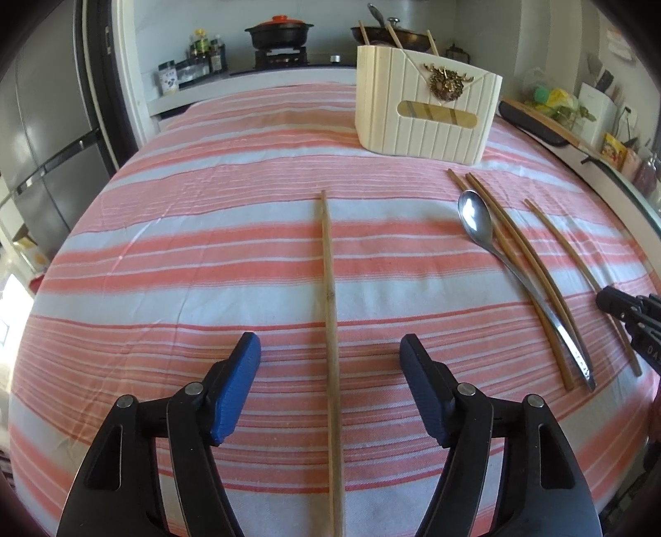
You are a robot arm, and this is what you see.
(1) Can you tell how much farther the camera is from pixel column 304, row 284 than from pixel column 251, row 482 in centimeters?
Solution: 6.8cm
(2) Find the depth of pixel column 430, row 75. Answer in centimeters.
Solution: 18.2cm
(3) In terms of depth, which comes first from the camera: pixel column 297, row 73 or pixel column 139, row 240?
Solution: pixel column 139, row 240
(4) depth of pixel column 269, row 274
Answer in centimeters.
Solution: 15.0cm
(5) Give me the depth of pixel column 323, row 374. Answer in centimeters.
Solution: 11.2cm
